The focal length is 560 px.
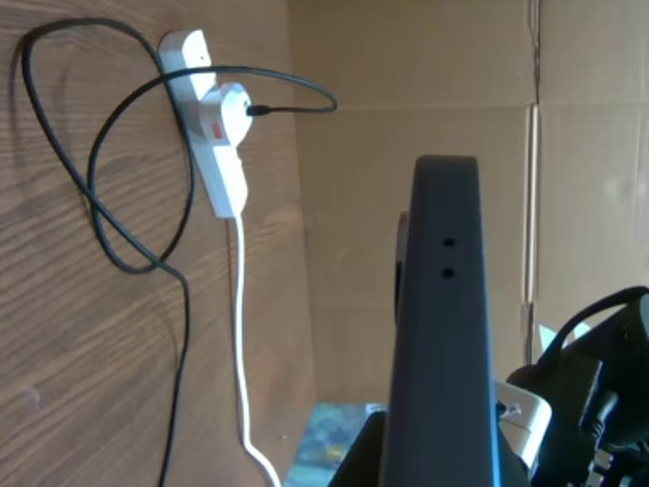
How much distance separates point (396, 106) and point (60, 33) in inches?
27.34

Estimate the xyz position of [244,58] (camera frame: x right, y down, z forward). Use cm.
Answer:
(-10.5, -25.1, 77.4)

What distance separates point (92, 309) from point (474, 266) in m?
0.394

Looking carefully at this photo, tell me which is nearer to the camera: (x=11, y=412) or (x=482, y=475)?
(x=482, y=475)

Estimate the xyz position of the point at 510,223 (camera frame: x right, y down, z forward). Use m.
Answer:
(0.358, -0.038, 1.027)

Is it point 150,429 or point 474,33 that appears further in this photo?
point 474,33

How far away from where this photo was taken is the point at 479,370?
0.076 meters

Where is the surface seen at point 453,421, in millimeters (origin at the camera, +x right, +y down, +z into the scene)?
(17, 23, 71)

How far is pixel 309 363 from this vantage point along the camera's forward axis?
109.4cm

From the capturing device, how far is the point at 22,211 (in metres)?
0.368

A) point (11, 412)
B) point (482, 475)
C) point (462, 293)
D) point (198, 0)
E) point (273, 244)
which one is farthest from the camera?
point (273, 244)

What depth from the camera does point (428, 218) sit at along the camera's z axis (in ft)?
0.334

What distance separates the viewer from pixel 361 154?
1.045 metres

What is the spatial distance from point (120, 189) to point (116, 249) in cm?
4.8

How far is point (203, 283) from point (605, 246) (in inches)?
30.28

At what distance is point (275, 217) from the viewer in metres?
0.902

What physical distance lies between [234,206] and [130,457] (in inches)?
11.35

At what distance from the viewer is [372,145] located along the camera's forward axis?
1.038 meters

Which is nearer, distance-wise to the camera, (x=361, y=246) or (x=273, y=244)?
(x=273, y=244)

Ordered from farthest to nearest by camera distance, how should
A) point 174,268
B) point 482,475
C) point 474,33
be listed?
point 474,33 > point 174,268 > point 482,475

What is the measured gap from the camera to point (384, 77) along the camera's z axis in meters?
1.011

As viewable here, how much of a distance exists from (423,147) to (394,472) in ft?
3.266

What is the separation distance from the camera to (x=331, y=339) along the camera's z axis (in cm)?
112.5
